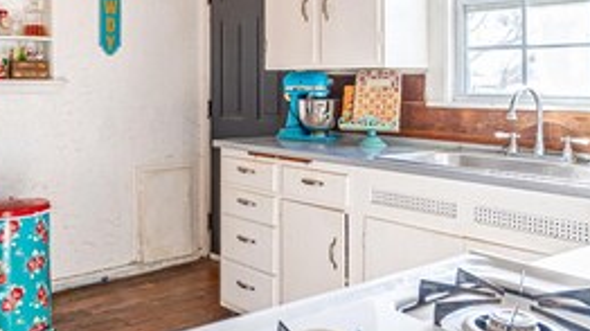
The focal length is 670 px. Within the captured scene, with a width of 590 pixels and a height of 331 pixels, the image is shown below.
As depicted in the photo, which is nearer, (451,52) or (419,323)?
(419,323)

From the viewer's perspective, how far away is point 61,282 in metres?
3.91

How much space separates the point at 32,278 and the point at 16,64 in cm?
127

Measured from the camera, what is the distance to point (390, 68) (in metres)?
3.43

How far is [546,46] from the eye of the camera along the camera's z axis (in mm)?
3180

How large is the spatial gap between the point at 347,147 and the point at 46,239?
151cm

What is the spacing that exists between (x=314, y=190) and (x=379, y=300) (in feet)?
6.87

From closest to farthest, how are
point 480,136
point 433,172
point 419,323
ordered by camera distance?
point 419,323
point 433,172
point 480,136

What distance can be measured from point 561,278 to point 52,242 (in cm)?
326

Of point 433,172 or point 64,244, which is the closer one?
point 433,172

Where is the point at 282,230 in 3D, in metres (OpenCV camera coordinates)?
(-0.08, 0.30, 3.31)

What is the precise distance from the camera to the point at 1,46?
3582mm

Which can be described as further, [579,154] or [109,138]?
[109,138]

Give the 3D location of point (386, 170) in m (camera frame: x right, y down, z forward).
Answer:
(0.35, 0.01, 2.87)

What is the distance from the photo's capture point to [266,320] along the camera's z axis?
3.09ft

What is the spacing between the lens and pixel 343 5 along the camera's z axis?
336cm

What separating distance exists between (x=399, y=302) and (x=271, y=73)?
3.20m

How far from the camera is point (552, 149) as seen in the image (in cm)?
309

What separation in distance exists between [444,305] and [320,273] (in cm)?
219

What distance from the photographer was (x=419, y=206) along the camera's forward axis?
278cm

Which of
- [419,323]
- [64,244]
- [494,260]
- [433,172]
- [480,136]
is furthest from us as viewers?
[64,244]

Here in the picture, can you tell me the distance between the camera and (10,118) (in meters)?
3.58

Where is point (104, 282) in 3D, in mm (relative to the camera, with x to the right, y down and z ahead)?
(-1175, 712, 4097)
